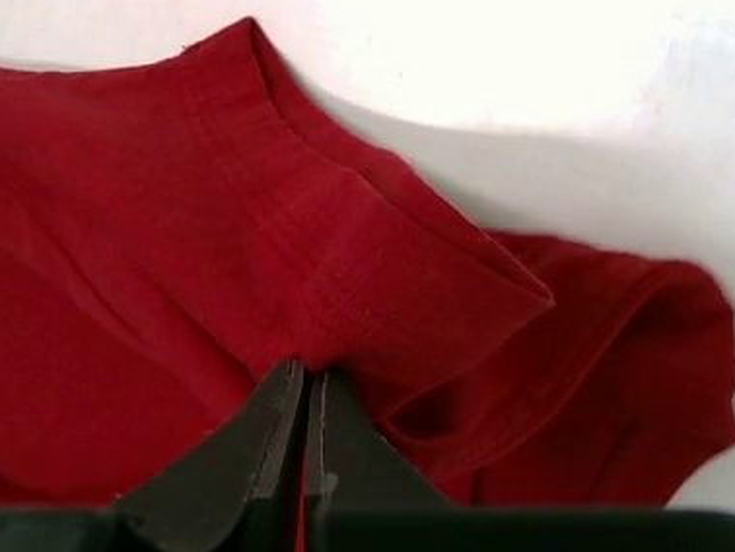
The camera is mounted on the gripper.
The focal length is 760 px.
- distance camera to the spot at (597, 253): 221 mm
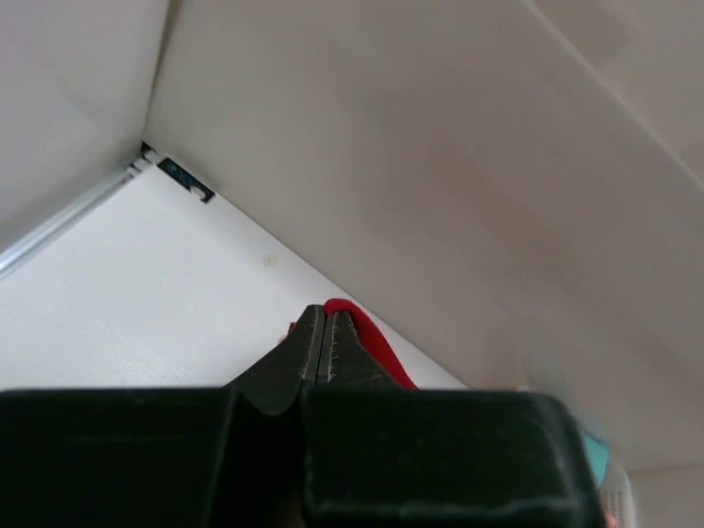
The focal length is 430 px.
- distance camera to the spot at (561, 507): 29 mm
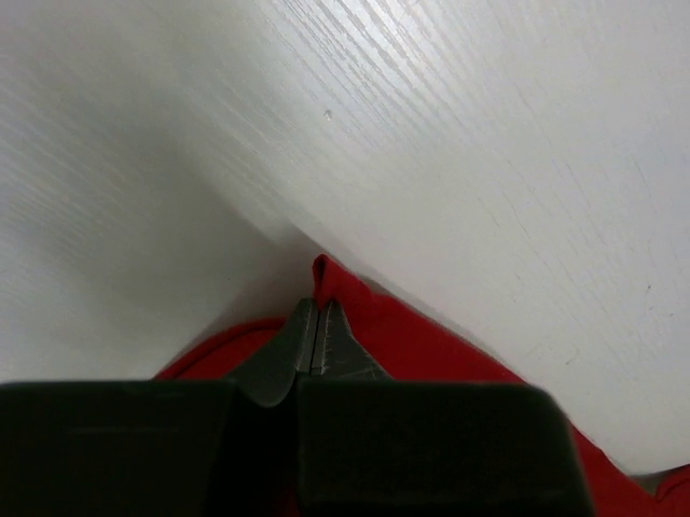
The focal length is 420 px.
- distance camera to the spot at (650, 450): 329 mm
